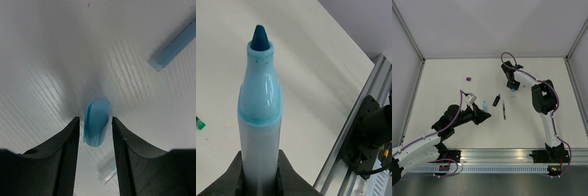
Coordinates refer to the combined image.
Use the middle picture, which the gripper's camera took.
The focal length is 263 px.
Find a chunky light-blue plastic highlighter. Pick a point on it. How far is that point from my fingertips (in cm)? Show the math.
Where the fingertips would meet: pixel (260, 155), depth ≈ 14.9 cm
Chunky light-blue plastic highlighter: pixel (259, 122), depth ≈ 7.9 cm
Ahead = object depth - fingertip depth = 7.9 - 14.9 = -7.0 cm
Right of the fingertips ≈ 0.1 cm
Down from the fingertips ≈ -1.9 cm
Distance = sqrt(ahead^2 + right^2 + down^2) = sqrt((-7.0)^2 + 0.1^2 + (-1.9)^2) = 7.3 cm
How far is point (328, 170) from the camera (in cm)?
42.7
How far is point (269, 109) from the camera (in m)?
0.08
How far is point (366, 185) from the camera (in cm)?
45.9
